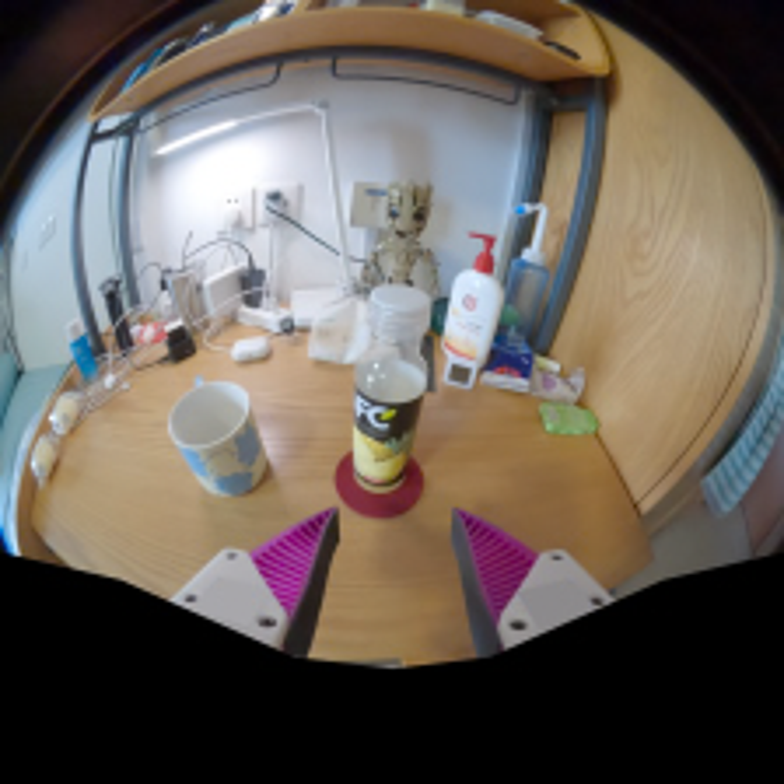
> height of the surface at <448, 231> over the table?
roughly 15.4 cm
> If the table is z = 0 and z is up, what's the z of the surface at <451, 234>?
roughly 14.9 cm
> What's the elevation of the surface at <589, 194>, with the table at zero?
roughly 30.0 cm
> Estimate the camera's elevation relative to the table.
roughly 25.5 cm
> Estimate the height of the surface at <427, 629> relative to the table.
roughly 0.0 cm
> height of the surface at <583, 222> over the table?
roughly 25.3 cm
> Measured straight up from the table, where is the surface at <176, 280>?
roughly 11.7 cm
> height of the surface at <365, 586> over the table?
roughly 0.0 cm
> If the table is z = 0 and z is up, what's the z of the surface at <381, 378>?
roughly 13.2 cm
